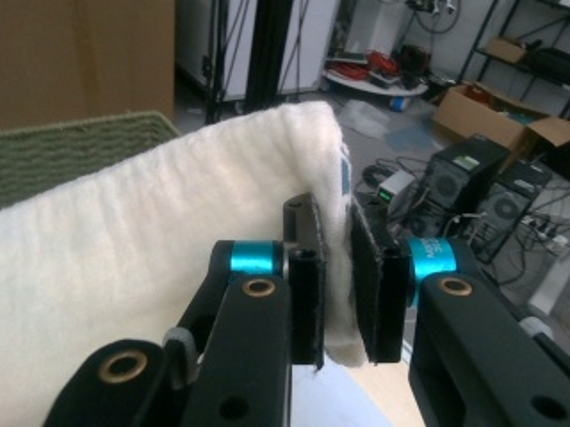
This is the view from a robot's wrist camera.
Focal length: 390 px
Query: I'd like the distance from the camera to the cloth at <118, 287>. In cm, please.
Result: about 16.8 centimeters
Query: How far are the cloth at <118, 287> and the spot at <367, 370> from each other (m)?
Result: about 0.282 meters
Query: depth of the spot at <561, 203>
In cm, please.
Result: about 209.6 centimeters
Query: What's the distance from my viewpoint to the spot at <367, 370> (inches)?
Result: about 14.7 inches
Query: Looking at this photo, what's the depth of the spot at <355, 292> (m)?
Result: about 0.095 meters
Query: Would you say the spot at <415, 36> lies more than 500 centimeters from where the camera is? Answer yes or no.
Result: no
